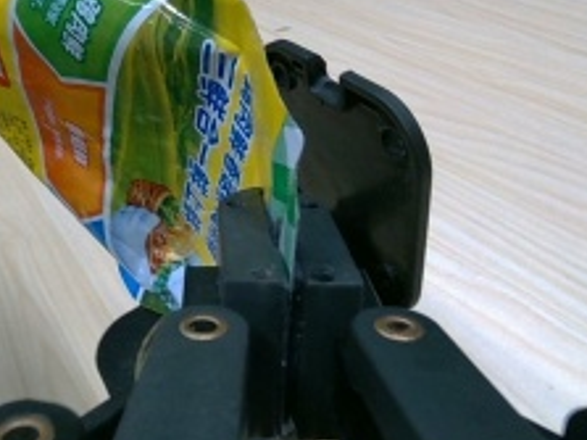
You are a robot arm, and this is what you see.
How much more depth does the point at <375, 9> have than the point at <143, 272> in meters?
0.382 m
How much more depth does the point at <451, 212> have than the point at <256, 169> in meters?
0.232 m
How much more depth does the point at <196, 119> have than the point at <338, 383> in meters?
0.034 m
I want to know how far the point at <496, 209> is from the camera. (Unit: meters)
0.336 m
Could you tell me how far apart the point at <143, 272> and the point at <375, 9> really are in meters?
0.455 m
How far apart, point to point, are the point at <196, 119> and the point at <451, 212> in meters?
0.249 m
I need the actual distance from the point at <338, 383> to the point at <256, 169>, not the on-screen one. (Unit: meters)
0.043 m
